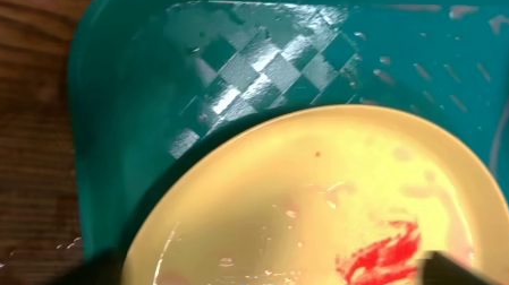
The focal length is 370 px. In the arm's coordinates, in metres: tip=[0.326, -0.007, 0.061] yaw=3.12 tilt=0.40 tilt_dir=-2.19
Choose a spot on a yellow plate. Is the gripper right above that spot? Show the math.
Yellow plate: at (286, 236)
Where the gripper would land: (236, 196)
Error right in the image ≈ 0.023 m
Error up in the image ≈ -0.020 m
Image right, in the arm's axes = (cos(yaw), sin(yaw)) = (cos(3.12), sin(3.12)) = (-1.000, 0.022)
Image up, in the arm's axes = (-sin(yaw), cos(yaw)) = (-0.022, -1.000)
Move = error right × image right + error up × image up = 0.023 × (-1.000, 0.022) + (-0.020) × (-0.022, -1.000) = (-0.023, 0.021) m
Goal = tip + move = (0.326, -0.007) + (-0.023, 0.021) = (0.303, 0.014) m
Distance to move = √((-0.023)² + 0.021²) = 0.031 m
Lined up (within 0.02 m)? 0.031 ≥ 0.02, so no
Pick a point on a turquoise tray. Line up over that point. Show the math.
Turquoise tray: at (232, 37)
Where the gripper would land: (236, 196)
Error right in the image ≈ 0.000 m
Error up in the image ≈ 0.067 m
Image right, in the arm's axes = (cos(yaw), sin(yaw)) = (cos(3.12), sin(3.12)) = (-1.000, 0.022)
Image up, in the arm's axes = (-sin(yaw), cos(yaw)) = (-0.022, -1.000)
Move = error right × image right + error up × image up = 0.000 × (-1.000, 0.022) + 0.067 × (-0.022, -1.000) = (-0.001, -0.067) m
Goal = tip + move = (0.326, -0.007) + (-0.001, -0.067) = (0.325, -0.074) m
Distance to move = √((-0.001)² + (-0.067)²) = 0.067 m
Already lined up (within 0.02 m)? 0.067 ≥ 0.02, so no
